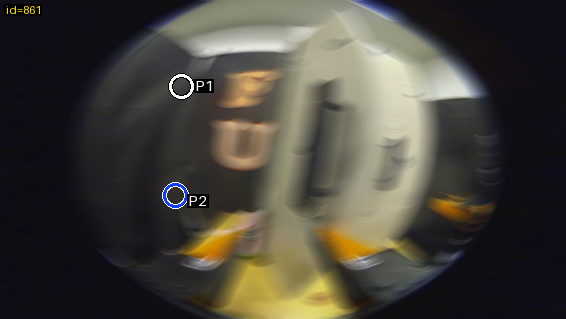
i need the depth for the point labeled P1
58.4 cm
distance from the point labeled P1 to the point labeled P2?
74.2 cm
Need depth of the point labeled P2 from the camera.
61.5 cm
